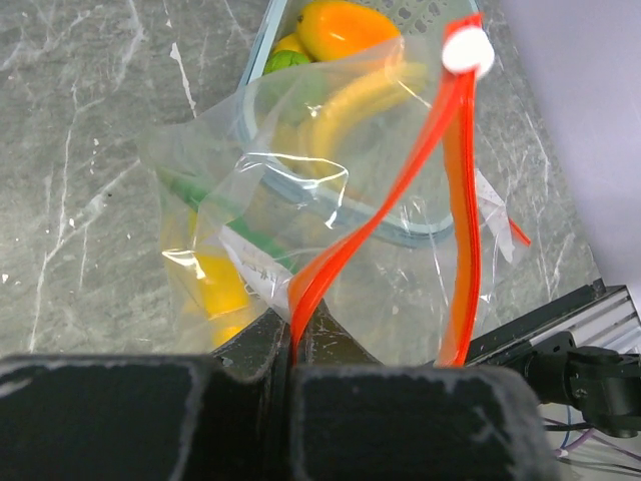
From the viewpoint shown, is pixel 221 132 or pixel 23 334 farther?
pixel 221 132

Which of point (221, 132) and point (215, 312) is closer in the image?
point (215, 312)

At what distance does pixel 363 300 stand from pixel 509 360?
23.7 centimetres

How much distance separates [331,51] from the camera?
39.0 centimetres

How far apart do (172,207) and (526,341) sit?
1.639 ft

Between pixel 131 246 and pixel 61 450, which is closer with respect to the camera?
pixel 61 450

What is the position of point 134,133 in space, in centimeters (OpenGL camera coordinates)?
(-18.6, 11.0, -39.1)

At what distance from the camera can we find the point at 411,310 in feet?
1.55

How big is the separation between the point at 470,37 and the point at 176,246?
0.33 m

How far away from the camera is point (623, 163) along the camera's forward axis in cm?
63.8

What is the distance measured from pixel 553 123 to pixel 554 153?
7.8 cm

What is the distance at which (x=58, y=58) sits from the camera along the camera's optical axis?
37.7 cm

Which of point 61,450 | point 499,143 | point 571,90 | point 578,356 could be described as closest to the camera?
point 61,450

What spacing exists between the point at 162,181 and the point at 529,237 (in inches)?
20.91

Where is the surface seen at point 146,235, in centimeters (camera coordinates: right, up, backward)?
(-16.6, 0.7, -37.6)

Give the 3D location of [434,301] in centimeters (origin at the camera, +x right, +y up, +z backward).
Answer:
(14.0, -7.1, -48.0)

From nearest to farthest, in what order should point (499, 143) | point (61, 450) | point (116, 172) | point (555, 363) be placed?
point (61, 450) → point (116, 172) → point (555, 363) → point (499, 143)

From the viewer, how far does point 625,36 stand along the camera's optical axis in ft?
1.97

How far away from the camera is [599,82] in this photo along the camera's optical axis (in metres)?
0.64

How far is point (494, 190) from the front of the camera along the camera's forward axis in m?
0.59

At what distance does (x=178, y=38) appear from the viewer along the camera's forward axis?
433 mm

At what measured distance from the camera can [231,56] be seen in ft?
1.50

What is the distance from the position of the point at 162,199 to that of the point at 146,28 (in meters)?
0.19
